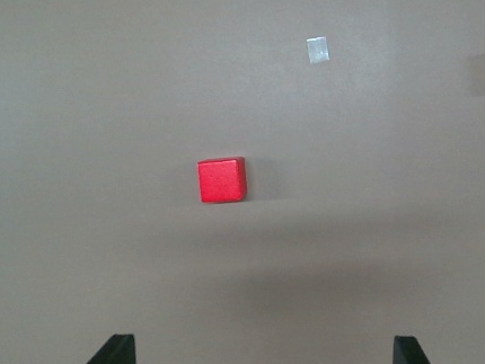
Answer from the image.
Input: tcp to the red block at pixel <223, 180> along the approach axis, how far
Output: About 37.1 centimetres along the axis.
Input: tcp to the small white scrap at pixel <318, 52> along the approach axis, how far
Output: About 40.4 centimetres along the axis.
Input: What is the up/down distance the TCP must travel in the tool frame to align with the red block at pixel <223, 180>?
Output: Offset is 3.0 centimetres up.
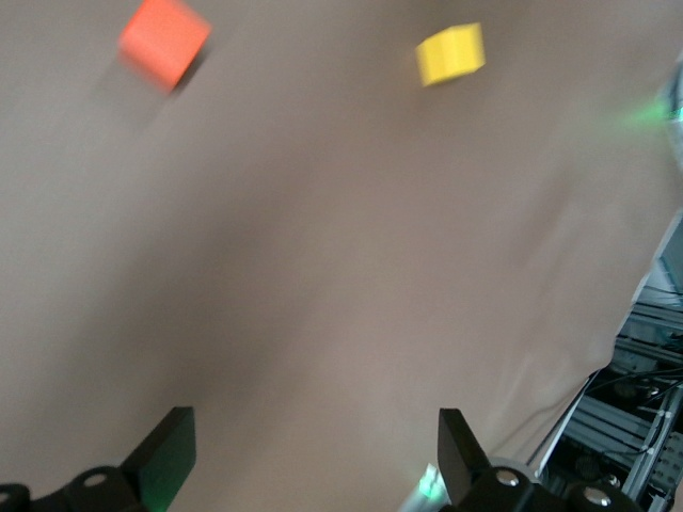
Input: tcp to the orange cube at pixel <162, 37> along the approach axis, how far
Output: About 19.9 centimetres along the axis.
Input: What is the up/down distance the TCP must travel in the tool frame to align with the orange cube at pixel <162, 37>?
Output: Offset is 23.2 centimetres up.
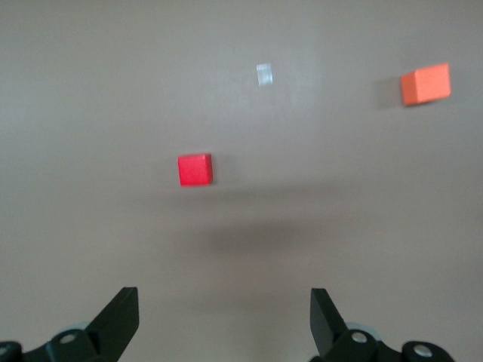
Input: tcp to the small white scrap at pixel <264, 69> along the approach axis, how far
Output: About 35.7 centimetres along the axis.
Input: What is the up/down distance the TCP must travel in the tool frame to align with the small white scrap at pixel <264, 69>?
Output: Offset is 22.8 centimetres up.
